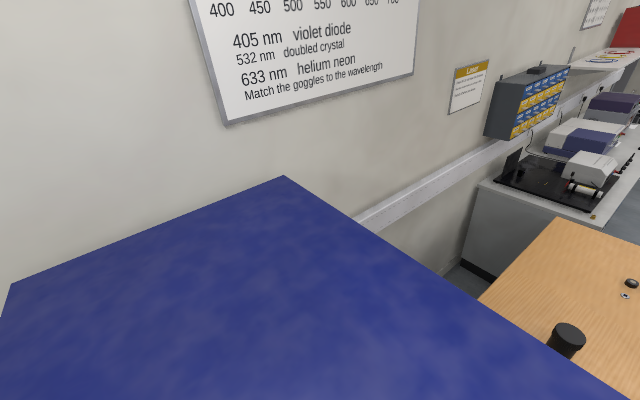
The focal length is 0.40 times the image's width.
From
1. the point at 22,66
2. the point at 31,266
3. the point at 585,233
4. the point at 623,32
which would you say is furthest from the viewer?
the point at 623,32

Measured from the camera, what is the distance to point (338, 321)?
409 millimetres

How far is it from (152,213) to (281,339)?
561 mm

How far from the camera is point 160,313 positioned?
0.449 m

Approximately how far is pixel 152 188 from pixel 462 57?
4.727 feet

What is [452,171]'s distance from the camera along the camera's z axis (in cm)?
162.8

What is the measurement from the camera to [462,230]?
2.279 m

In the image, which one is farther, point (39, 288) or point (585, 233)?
point (585, 233)

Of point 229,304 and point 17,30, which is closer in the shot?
point 229,304

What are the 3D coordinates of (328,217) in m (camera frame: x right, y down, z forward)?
(0.020, 0.040, 0.628)

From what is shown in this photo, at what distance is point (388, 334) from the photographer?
38.6cm

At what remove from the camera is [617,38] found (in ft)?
8.490

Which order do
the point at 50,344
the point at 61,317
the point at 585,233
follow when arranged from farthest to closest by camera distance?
the point at 585,233 > the point at 61,317 > the point at 50,344

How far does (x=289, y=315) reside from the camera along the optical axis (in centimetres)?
42.5

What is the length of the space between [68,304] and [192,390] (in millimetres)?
316

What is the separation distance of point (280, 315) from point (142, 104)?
57.7cm

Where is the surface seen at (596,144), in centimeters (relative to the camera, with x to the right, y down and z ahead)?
(206.5, -41.4, 204.2)

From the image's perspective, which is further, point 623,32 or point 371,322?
point 623,32

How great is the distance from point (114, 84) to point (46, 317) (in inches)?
18.49

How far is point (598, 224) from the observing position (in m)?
1.565

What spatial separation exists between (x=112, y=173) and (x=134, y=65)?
25.5cm

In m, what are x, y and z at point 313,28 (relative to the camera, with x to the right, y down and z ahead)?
(-0.019, -0.504, 0.803)

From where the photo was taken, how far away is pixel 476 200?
6.898 feet
